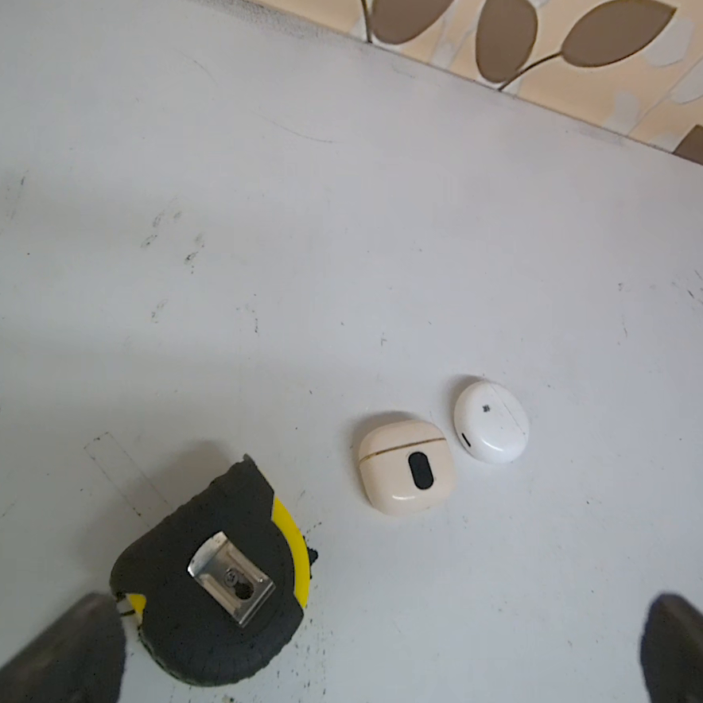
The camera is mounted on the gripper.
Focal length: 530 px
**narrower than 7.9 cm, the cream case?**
yes

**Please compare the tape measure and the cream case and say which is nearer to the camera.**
the tape measure

